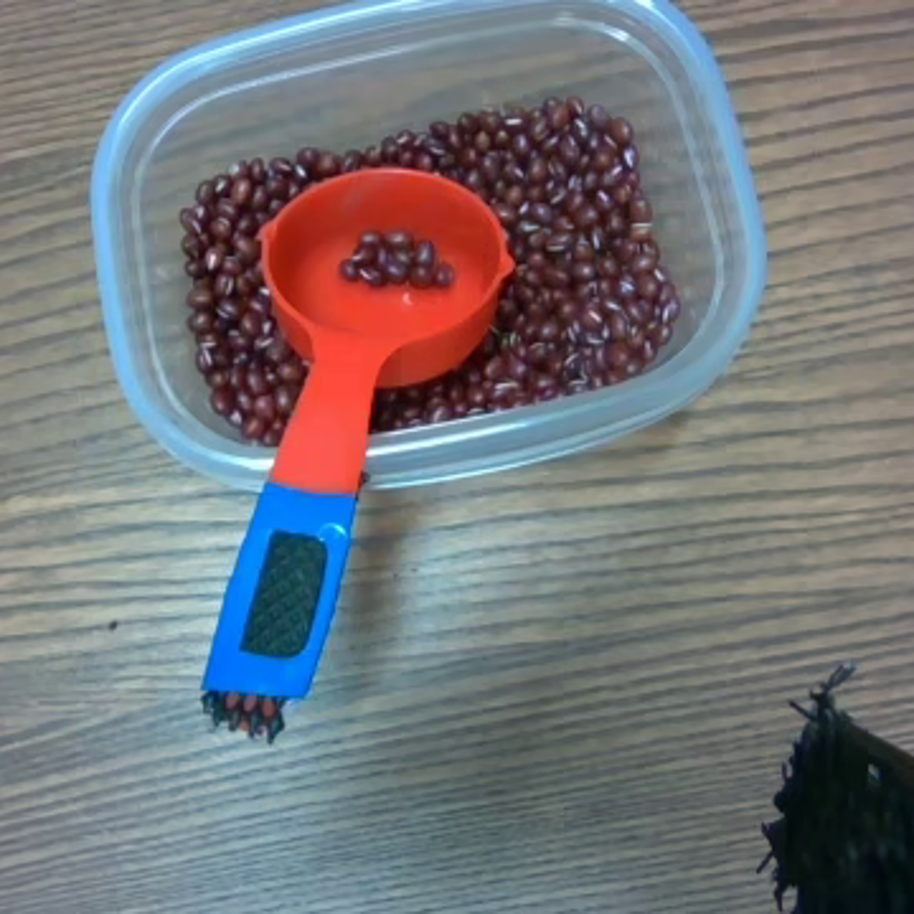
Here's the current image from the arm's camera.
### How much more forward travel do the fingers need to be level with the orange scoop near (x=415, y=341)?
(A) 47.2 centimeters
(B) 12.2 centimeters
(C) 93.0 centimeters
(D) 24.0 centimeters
(B) 12.2 centimeters

